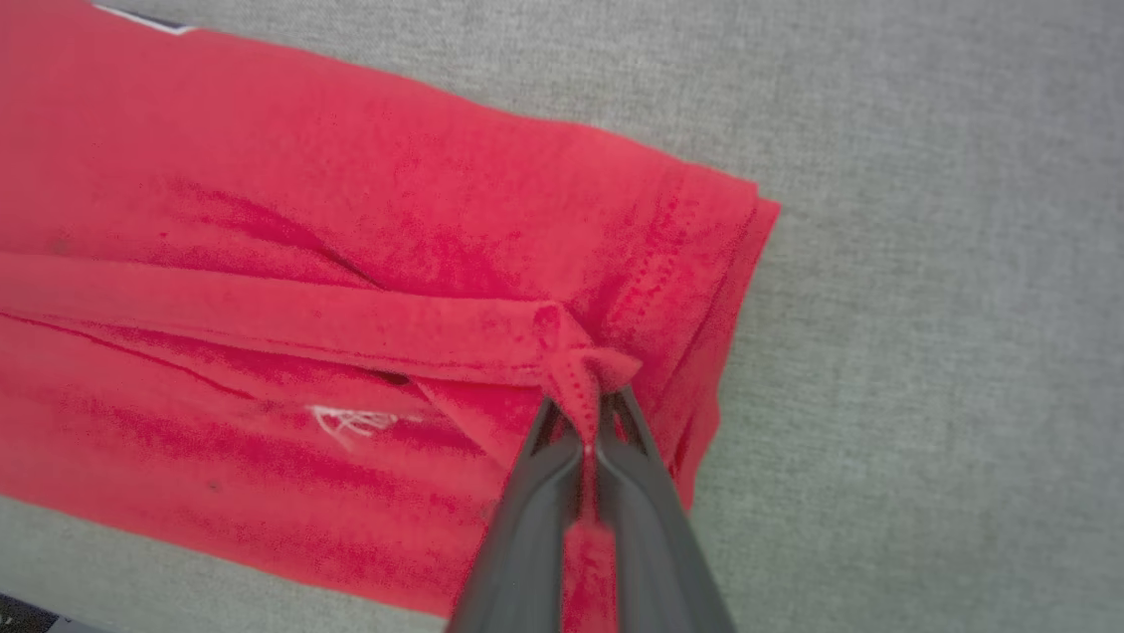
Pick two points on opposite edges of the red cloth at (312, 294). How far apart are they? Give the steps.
True size ≈ 13.5 cm
Endpoints: (241, 563), (372, 71)
Size in the image = sqrt((372 - 241)^2 + (563 - 71)^2) = 509 px
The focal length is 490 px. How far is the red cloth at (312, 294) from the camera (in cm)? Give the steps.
Distance = focal length * true size / size in the image = 490 * 13.5 / 509 = 13.0 cm
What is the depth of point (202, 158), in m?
0.12
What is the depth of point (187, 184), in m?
0.12
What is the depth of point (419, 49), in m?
0.13
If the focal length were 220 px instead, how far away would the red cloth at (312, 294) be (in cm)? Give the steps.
Distance = focal length * true size / size in the image = 220 * 13.5 / 509 = 5.8 cm
